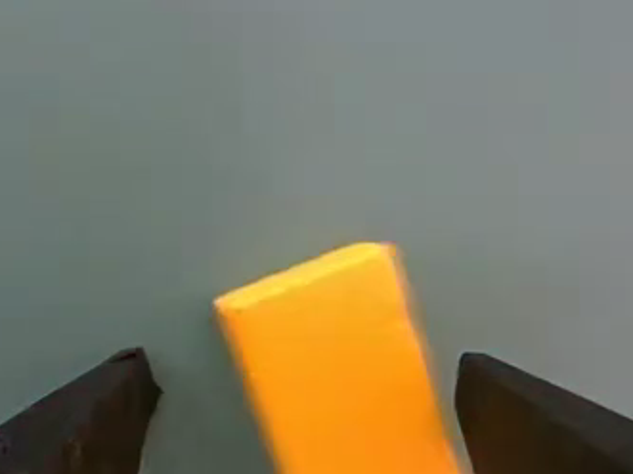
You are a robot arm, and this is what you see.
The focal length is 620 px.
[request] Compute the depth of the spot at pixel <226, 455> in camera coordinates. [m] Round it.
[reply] 0.11 meters
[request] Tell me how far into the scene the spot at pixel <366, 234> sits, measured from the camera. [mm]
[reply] 112 millimeters
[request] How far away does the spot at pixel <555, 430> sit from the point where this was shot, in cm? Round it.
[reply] 8 centimeters
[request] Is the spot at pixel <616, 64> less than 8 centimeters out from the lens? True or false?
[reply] false
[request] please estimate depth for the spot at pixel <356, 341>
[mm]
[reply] 95 millimeters
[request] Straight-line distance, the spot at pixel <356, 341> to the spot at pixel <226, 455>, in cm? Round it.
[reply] 3 centimeters
